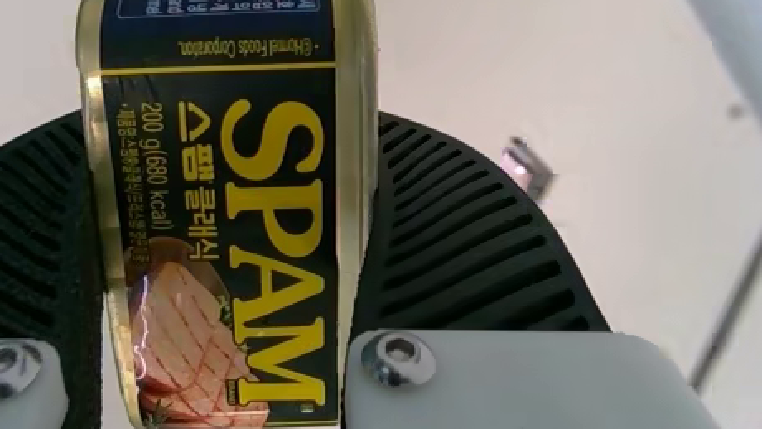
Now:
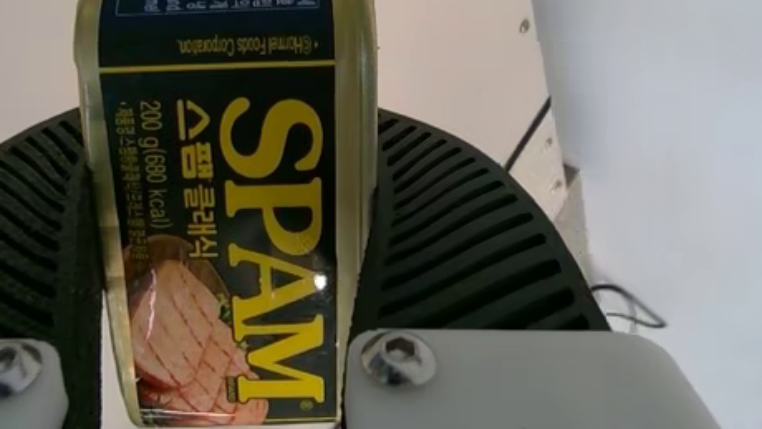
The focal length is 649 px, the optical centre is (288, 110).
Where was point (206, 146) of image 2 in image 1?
moved
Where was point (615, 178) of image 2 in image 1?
out of view
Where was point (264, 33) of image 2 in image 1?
moved
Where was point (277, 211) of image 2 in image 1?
moved
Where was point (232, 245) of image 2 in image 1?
moved
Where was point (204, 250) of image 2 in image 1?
moved
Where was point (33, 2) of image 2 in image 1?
hidden
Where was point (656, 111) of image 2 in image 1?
out of view
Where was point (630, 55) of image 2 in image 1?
out of view
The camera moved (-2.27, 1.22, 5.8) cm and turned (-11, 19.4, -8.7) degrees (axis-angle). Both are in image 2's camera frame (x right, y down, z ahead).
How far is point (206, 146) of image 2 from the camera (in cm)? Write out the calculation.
Match in image 1: it moved, so can't triangulate
Depth by eye ≈ 10.8 cm
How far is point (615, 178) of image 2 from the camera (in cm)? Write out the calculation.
Match in image 1: out of view, so can't triangulate
Depth by eye ≈ 91.0 cm
